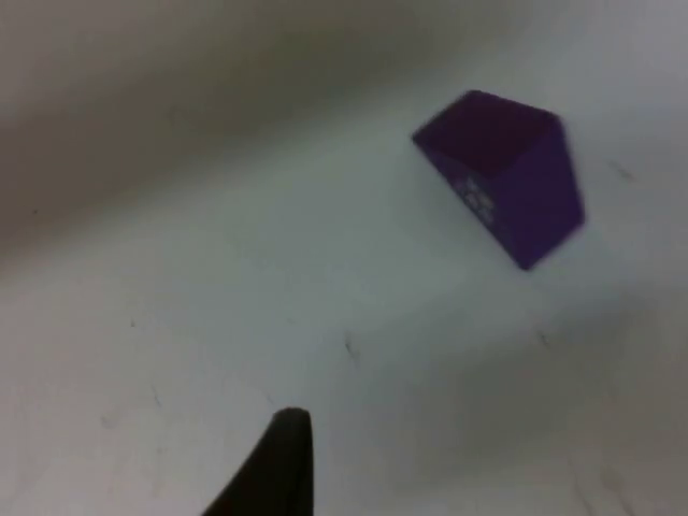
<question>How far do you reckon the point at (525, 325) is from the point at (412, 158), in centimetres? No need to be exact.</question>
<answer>Approximately 7 centimetres.</answer>
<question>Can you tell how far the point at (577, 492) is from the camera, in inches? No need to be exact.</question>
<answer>Looks like 8 inches.</answer>
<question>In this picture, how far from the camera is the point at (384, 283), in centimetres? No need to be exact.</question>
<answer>I'd estimate 22 centimetres.</answer>
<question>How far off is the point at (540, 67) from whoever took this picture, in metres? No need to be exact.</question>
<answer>I'd say 0.24 metres.</answer>
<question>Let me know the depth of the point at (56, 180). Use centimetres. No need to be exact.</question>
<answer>Its depth is about 21 centimetres.</answer>
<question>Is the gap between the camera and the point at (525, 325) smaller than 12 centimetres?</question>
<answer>no</answer>
